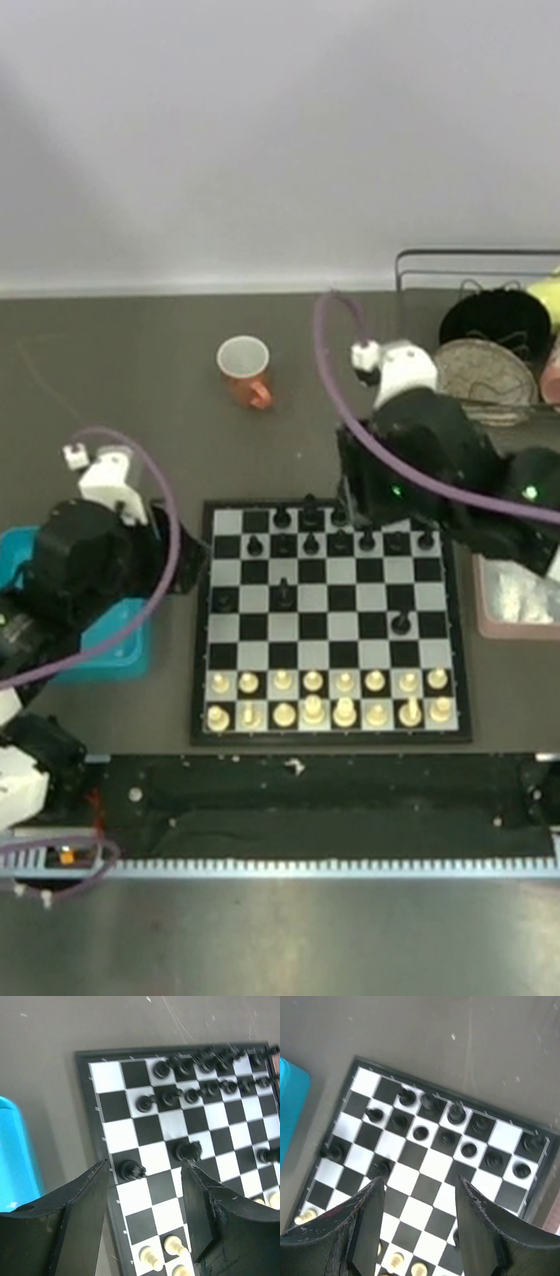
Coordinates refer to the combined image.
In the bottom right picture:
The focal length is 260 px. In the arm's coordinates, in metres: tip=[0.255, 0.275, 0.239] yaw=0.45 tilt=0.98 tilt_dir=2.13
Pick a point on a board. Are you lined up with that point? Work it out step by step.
Board: pixel (434, 1165)
Going straight down, the gripper lands at: (445, 1176)
Offset right in the picture: about -0.017 m
Offset up in the picture: about 0.016 m
Picture right, in the arm's axes = (cos(yaw), sin(yaw)) = (cos(0.45), sin(0.45)) = (0.900, 0.435)
Picture up, in the arm's axes = (-sin(yaw), cos(yaw)) = (-0.435, 0.900)
Move = offset right * picture right + offset up * picture up = -0.017 * (0.900, 0.435) + 0.016 * (-0.435, 0.900) = (-0.022, 0.007) m
Target = tip + move = (0.255, 0.275) + (-0.022, 0.007) = (0.233, 0.282) m
Length of the move = sqrt((-0.022)^2 + 0.007^2) = 0.023 m
Lined up (within 0.02 m)? 0.023 >= 0.02, so no
